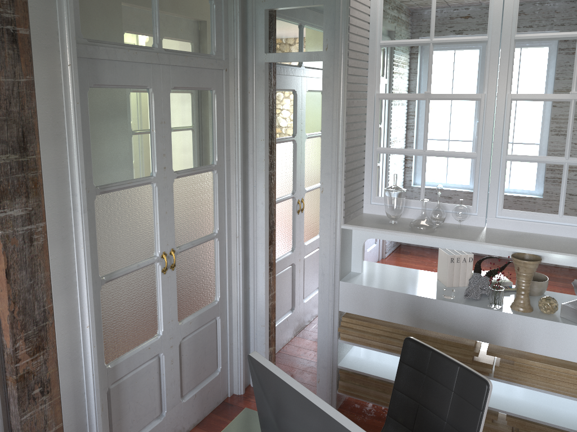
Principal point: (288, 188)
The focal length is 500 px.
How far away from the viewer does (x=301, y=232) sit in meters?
4.01

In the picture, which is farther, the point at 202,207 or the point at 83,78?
the point at 202,207

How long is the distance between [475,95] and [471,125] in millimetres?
165

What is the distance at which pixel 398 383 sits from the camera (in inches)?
84.5

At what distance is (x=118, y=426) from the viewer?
7.92 ft

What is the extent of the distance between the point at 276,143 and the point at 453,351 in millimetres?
1770

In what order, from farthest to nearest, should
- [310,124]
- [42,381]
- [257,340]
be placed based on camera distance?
[310,124], [257,340], [42,381]

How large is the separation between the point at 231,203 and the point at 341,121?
2.76 feet

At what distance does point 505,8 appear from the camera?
2.62m

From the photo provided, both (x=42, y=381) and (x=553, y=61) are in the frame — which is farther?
(x=553, y=61)

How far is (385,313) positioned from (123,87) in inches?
72.9

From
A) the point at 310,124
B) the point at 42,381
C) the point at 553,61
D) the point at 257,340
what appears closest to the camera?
the point at 42,381

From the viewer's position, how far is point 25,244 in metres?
1.83

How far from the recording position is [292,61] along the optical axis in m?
2.88

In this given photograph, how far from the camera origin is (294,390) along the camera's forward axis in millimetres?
1244

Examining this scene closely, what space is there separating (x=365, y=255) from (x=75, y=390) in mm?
3850

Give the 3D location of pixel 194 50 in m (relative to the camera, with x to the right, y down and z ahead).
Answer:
(-0.50, -0.74, 2.67)

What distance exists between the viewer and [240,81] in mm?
2930

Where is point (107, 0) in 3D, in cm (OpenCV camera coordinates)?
(-77, -80, 214)

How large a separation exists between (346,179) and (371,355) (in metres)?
1.18

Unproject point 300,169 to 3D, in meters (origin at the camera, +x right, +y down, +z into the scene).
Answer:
(0.09, -0.15, 3.88)

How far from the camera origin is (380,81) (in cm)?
302
